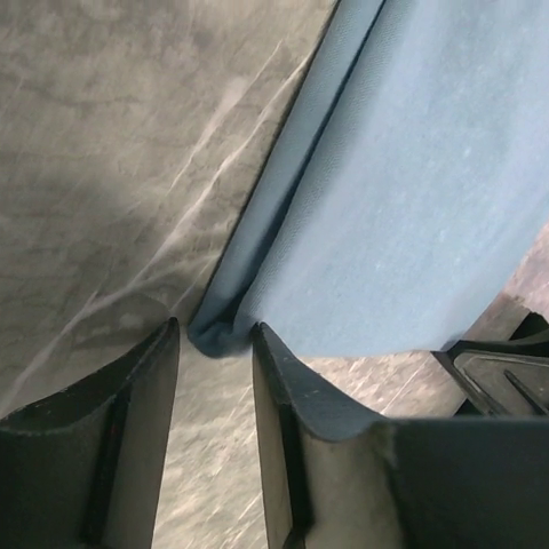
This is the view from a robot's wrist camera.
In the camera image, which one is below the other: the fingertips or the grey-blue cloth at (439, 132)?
The fingertips.
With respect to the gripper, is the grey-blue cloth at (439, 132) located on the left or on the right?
Right.
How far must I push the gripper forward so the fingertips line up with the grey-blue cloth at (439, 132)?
2.6 in.
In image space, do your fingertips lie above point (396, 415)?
Yes.
